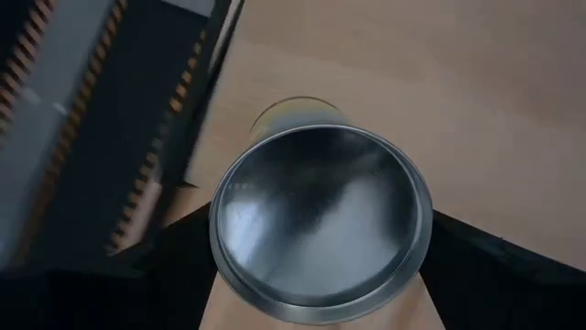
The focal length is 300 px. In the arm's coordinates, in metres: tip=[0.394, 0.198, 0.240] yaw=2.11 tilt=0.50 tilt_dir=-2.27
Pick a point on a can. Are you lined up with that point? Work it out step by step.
Can: at (320, 225)
Where the gripper would land: (322, 219)
Error right in the picture ≈ 0.001 m
Error up in the picture ≈ -0.002 m
Picture right, in the arm's axes = (cos(yaw), sin(yaw)) = (cos(2.11), sin(2.11)) = (-0.513, 0.858)
Picture up, in the arm's axes = (-sin(yaw), cos(yaw)) = (-0.858, -0.513)
Move = error right * picture right + error up * picture up = 0.001 * (-0.513, 0.858) + (-0.002) * (-0.858, -0.513) = (0.001, 0.002) m
New position = tip + move = (0.394, 0.198) + (0.001, 0.002) = (0.395, 0.200) m
Distance to move = sqrt(0.001^2 + 0.002^2) = 0.002 m
Lined up (within 0.02 m)? 0.002 < 0.02, so yes
